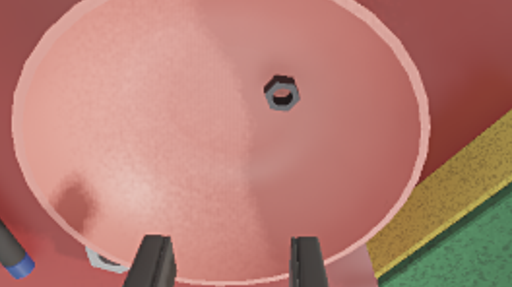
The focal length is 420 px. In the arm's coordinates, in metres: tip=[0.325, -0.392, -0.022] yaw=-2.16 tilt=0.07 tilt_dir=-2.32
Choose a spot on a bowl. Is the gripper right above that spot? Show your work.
Bowl: at (204, 127)
Spot straight below the gripper: (234, 117)
Error right in the picture ≈ -0.012 m
Error up in the picture ≈ -0.005 m
Picture right, in the arm's axes = (cos(yaw), sin(yaw)) = (cos(-2.16), sin(-2.16)) = (-0.556, -0.831)
Picture up, in the arm's axes = (-sin(yaw), cos(yaw)) = (0.831, -0.556)
Move = error right × picture right + error up × picture up = -0.012 × (-0.556, -0.831) + (-0.005) × (0.831, -0.556) = (0.003, 0.013) m
New position = tip + move = (0.325, -0.392) + (0.003, 0.013) = (0.328, -0.379) m
Distance to move = √(0.003² + 0.013²) = 0.013 m
Lined up (within 0.02 m)? 0.013 < 0.02, so yes
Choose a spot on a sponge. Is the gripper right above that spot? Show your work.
Sponge: at (505, 218)
Spot straight below the gripper: (234, 117)
Error right in the picture ≈ 0.115 m
Error up in the picture ≈ -0.032 m
Picture right, in the arm's axes = (cos(yaw), sin(yaw)) = (cos(-2.16), sin(-2.16)) = (-0.556, -0.831)
Picture up, in the arm's axes = (-sin(yaw), cos(yaw)) = (0.831, -0.556)
Move = error right × picture right + error up × picture up = 0.115 × (-0.556, -0.831) + (-0.032) × (0.831, -0.556) = (-0.091, -0.078) m
New position = tip + move = (0.325, -0.392) + (-0.091, -0.078) = (0.234, -0.470) m
Distance to move = √((-0.091)² + (-0.078)²) = 0.120 m
Lined up (within 0.02 m)? 0.120 ≥ 0.02, so no
